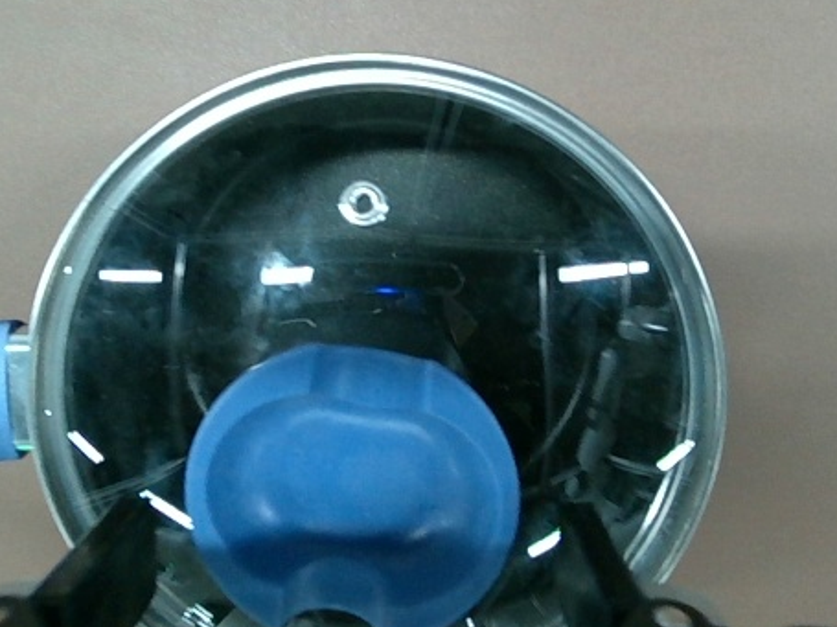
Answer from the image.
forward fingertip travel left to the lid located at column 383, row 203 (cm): 1
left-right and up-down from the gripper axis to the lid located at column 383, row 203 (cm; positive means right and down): (+1, -7)
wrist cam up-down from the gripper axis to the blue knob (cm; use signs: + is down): -2
